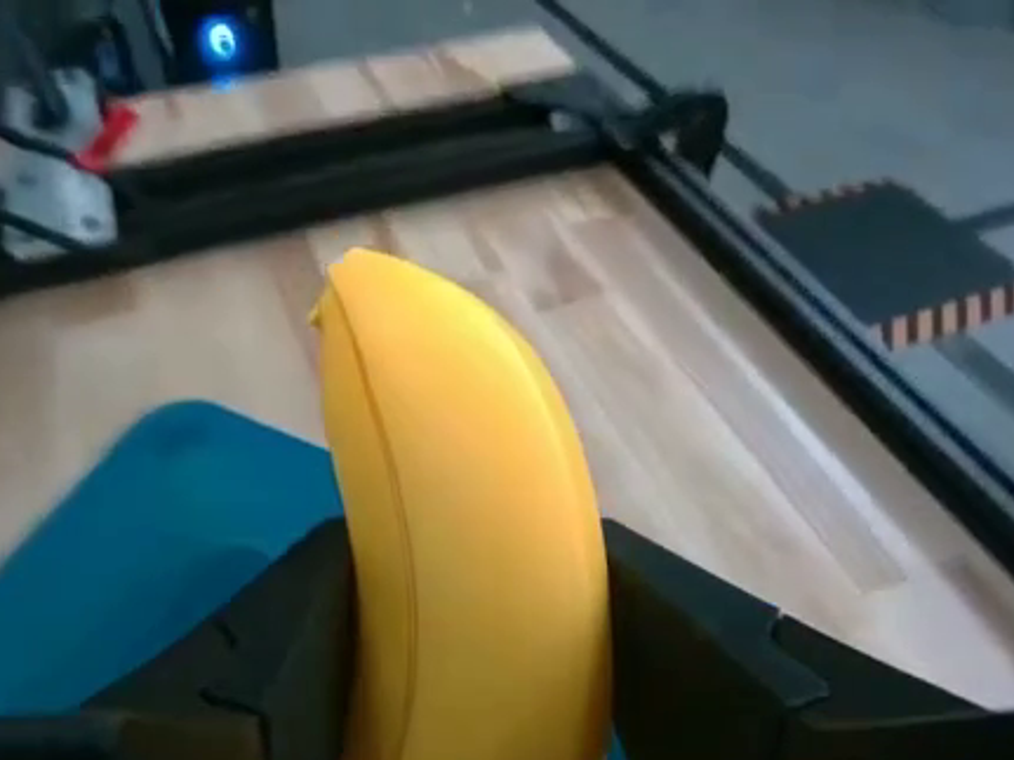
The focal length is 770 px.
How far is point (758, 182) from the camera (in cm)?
203.8
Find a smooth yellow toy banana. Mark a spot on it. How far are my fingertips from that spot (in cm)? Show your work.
Where the fingertips would meet: at (488, 556), depth ~ 10.9 cm
Smooth yellow toy banana: at (483, 643), depth ~ 8.1 cm
Forward = object depth - fingertip depth = 8.1 - 10.9 = -2.8 cm
Right of the fingertips ~ -0.3 cm
Down from the fingertips ~ 0.5 cm
Distance = sqrt(forward**2 + right**2 + down**2) = sqrt((-2.8)**2 + (-0.3)**2 + 0.5**2) = 2.9 cm
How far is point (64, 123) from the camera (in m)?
0.45
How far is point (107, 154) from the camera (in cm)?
40.4
